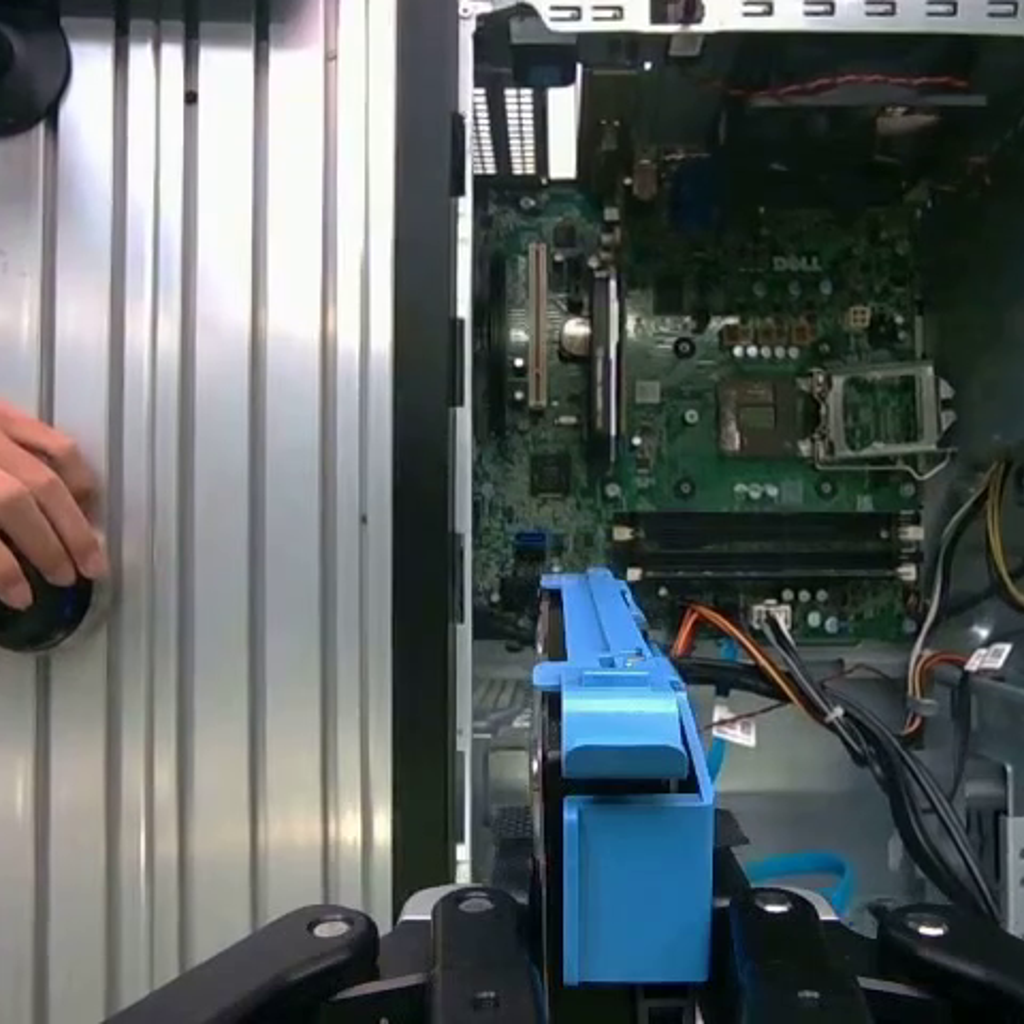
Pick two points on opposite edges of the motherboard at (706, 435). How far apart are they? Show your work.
True size ≈ 20.0 cm
Endpoints: (700, 600), (714, 227)
Size in the image = √((714 - 700)² + (600 - 227)²) = 373 px
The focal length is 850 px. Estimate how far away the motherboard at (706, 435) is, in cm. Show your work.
Distance = focal length · true size / size in the image = 850 · 20.0 / 373 = 45.6 cm
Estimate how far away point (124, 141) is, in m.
0.48
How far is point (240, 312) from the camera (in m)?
0.47
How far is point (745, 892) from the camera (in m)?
0.12
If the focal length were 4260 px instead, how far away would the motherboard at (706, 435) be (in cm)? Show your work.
Distance = focal length · true size / size in the image = 4260 · 20.0 / 373 = 228.4 cm
